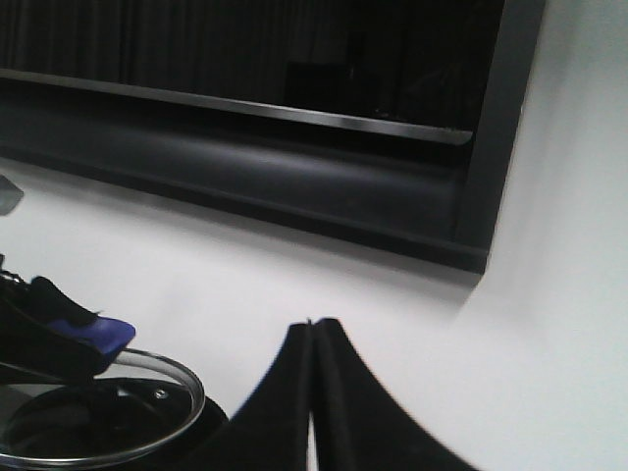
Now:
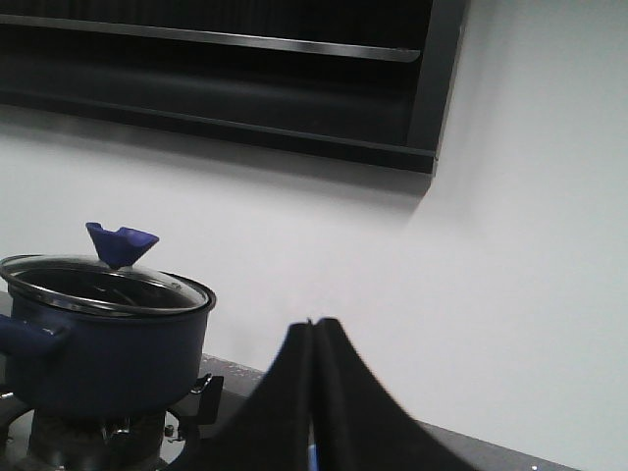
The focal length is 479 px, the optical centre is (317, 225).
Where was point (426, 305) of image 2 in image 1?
[476, 414]
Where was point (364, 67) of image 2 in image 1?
[407, 145]
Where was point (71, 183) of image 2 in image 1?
[102, 246]
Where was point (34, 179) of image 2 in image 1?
[68, 239]
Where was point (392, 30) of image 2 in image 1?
[440, 107]
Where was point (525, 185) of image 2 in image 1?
[596, 287]
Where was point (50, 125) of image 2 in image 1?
[84, 185]
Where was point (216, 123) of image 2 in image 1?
[245, 202]
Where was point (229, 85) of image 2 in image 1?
[260, 158]
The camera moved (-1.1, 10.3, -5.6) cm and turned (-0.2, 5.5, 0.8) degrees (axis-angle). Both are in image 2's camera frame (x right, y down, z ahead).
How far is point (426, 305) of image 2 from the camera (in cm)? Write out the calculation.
Same point in image 1: (476, 414)
Lens distortion: small
Corrected for the turn = (476, 414) rotated by (0.2, -5.5, -0.8) degrees = (429, 405)
Disparity in y = 405 − 305 = 100 px
Pixels from centre = 405 − 225 = 180 px
Depth = (focal length × move down − pixels from centre × move ahead) / disparity = (479 × 10.3 − 180 × (-5.6)) / 100 = (4933.7 − (-1008)) / 100 = 5941.7 / 100 = 59.4 cm
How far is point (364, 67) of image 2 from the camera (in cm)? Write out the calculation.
Same point in image 1: (407, 145)
Lens distortion: small
Corrected for the turn = (407, 145) rotated by (0.2, -5.5, -0.8) degrees = (359, 143)
Disparity in y = 143 − 67 = 76 px
Pixels from centre = 143 − 225 = -82 px
Depth = (focal length × move down − pixels from centre × move ahead) / disparity = (479 × 10.3 − (-82) × (-5.6)) / 76 = (4933.7 − 459.2) / 76 = 4474.5 / 76 = 58.9 cm
